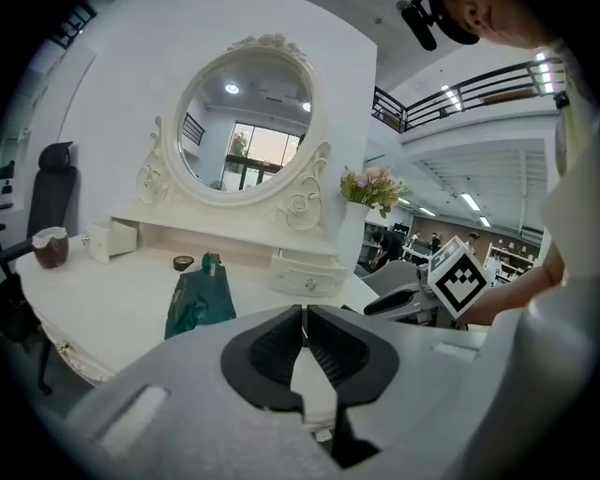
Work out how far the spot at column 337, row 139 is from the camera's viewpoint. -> I'd estimate 0.452 metres.
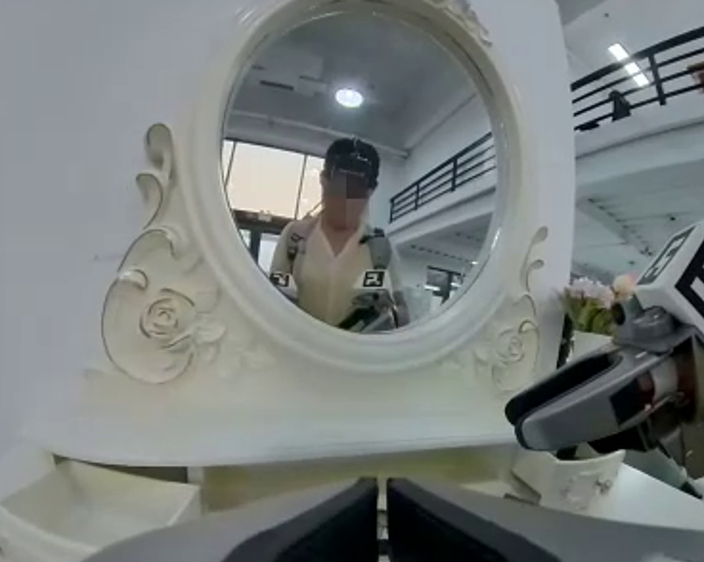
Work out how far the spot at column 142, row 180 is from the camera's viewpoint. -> I'd estimate 0.304 metres.
